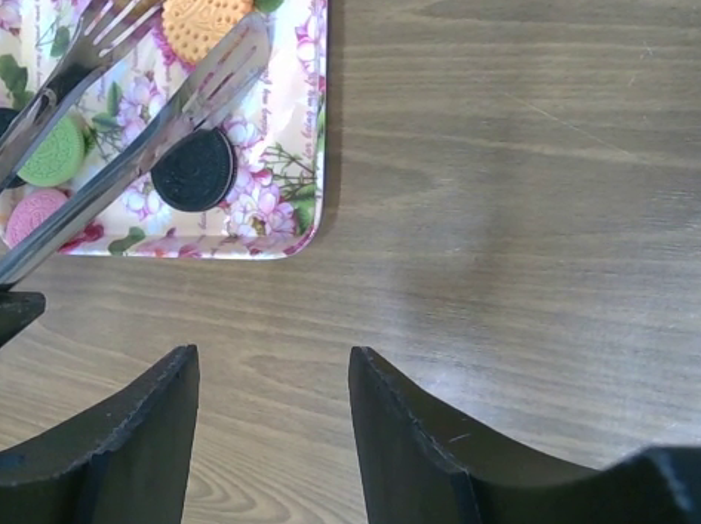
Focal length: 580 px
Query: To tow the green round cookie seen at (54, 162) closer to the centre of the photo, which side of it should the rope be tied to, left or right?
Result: right
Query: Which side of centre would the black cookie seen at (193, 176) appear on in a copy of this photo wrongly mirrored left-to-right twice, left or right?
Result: left
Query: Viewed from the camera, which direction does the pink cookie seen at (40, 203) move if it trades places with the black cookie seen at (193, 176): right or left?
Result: right
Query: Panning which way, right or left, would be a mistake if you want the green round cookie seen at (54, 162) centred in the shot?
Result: right
